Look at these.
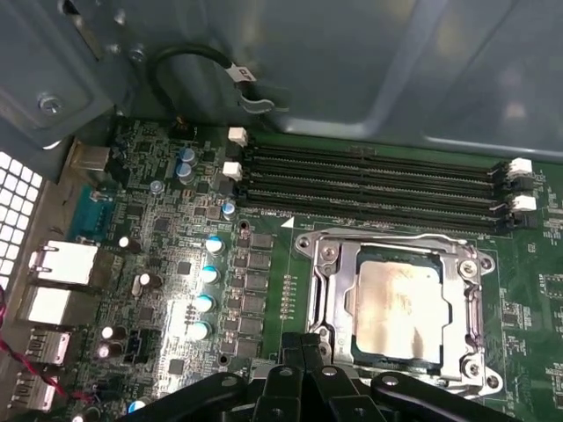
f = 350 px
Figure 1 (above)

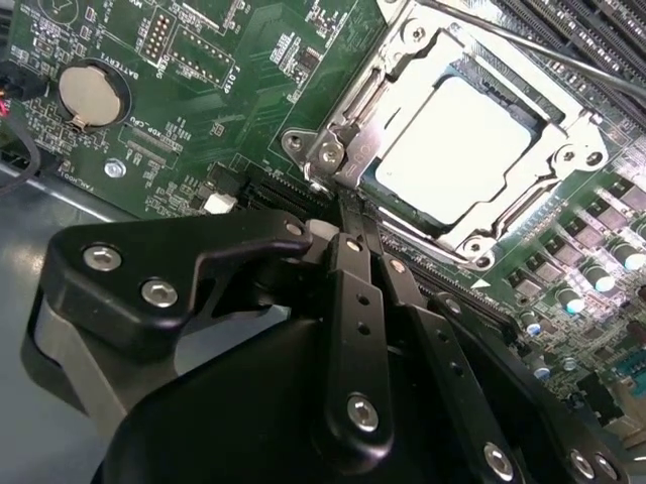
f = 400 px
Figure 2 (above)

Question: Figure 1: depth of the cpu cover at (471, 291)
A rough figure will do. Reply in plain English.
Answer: The cpu cover at (471, 291) sits about 0.17 m away.

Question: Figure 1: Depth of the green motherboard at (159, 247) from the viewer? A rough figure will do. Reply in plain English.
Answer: It's 0.18 m away.

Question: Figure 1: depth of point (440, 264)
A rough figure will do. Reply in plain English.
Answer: Looks like 0.17 m.

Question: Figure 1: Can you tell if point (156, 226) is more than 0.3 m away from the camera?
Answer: No.

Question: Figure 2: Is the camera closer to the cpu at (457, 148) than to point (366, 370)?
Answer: No.

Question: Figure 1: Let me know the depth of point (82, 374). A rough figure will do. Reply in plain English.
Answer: Looks like 0.16 m.

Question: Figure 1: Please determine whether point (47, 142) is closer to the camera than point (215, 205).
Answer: Yes.

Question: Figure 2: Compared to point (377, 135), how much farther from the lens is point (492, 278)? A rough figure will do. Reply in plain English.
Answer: It's 0.04 m farther away.

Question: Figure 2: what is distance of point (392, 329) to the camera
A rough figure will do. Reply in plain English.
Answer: I'd say 0.10 m.

